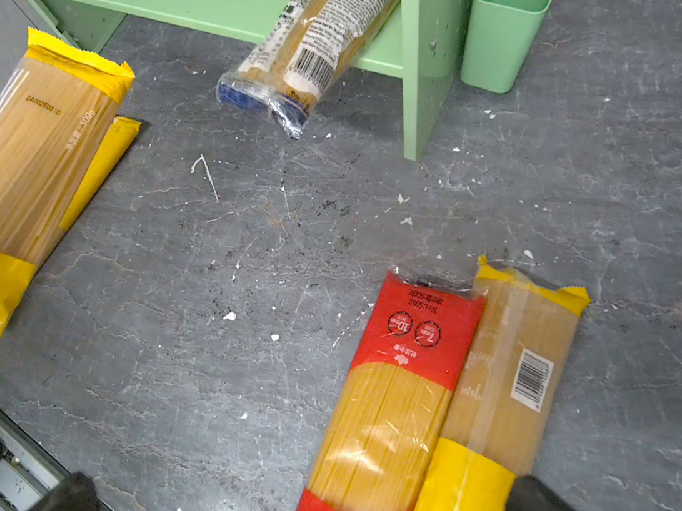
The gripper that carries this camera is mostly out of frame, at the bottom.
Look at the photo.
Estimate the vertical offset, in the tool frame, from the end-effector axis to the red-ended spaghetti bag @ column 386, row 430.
The up/down offset of the red-ended spaghetti bag @ column 386, row 430 from the tool axis, in gripper coordinates, is 17.2 centimeters down.
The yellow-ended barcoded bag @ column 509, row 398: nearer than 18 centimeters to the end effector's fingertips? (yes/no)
No.
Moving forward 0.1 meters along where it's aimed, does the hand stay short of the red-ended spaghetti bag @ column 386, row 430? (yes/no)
Yes.
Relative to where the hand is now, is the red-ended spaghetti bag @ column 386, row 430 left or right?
Right, no doubt.
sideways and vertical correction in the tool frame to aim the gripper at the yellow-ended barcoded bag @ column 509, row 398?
You'd move 15.0 centimeters to the right and 14.4 centimeters down.
